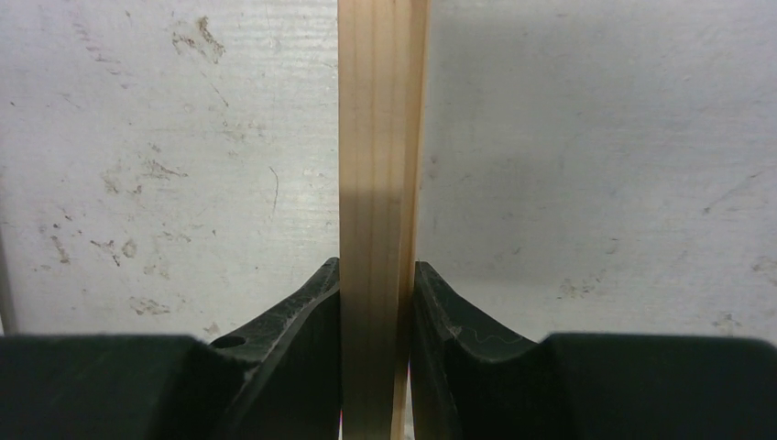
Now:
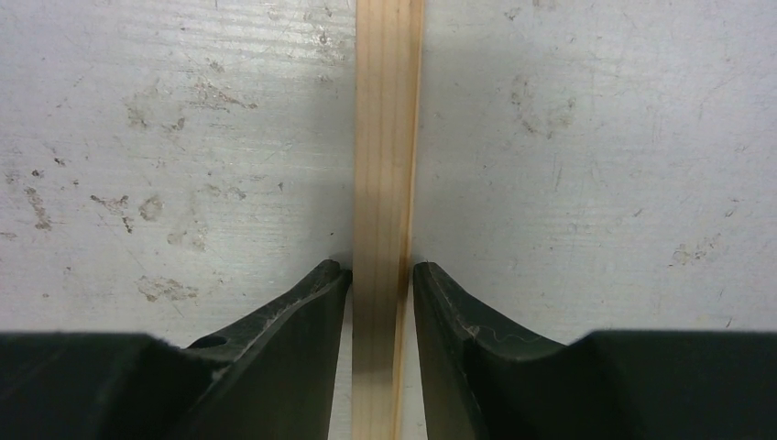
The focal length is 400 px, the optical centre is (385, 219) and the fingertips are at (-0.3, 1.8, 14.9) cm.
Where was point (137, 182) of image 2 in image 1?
[118, 231]
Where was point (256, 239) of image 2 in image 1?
[203, 271]
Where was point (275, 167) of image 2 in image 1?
[207, 218]
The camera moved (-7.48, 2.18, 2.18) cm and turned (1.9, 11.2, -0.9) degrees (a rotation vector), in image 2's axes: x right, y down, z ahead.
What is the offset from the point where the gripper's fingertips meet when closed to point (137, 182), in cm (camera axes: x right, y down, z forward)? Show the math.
In image 1: (118, 231)
Lens distortion: small
With the camera's turn undone = (118, 231) rotated by (-1.9, -11.2, 0.9) degrees = (-15, 242)
Parallax in x = -15 - 137 = -152 px
Pixels from centre = -15 - 385 = -400 px
Depth = (focal length * move right - pixels from centre * move ahead) / parallax = (400 * (-7.48) - (-400) * 2.18) / (-152) = (-2992 - (-872)) / (-152) = -2120 / (-152) = 13.9 cm
Right of the camera = (x - centre x) * depth / focal length = (137 - 385) * 13.9 / 400 = -8.6 cm
Down from the camera = (y - centre y) * depth / focal length = (182 - 219) * 13.9 / 400 = -1.3 cm
From the fingertips = (right, down, depth) - fingertips = (-8.6, -1.3, 13.9) - (-0.3, 1.8, 14.9) = (-8.3, -3.1, -1.0) cm
Between the fingers? no
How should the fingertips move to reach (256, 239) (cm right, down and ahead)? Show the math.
In image 1: (203, 271)
Lens distortion: small
With the camera's turn undone = (203, 271) rotated by (-1.9, -11.2, 0.9) degrees = (96, 288)
Parallax in x = 96 - 256 = -160 px
Pixels from centre = 96 - 385 = -289 px
Depth = (focal length * move right - pixels from centre * move ahead) / parallax = (400 * (-7.48) - (-289) * 2.18) / (-160) = (-2992 - (-630.02)) / (-160) = -2361.98 / (-160) = 14.8 cm
Right of the camera = (x - centre x) * depth / focal length = (256 - 385) * 14.8 / 400 = -4.8 cm
Down from the camera = (y - centre y) * depth / focal length = (239 - 219) * 14.8 / 400 = 0.7 cm
From the fingertips = (right, down, depth) - fingertips = (-4.8, 0.7, 14.8) - (-0.3, 1.8, 14.9) = (-4.5, -1.1, -0.1) cm
Between the fingers? maybe
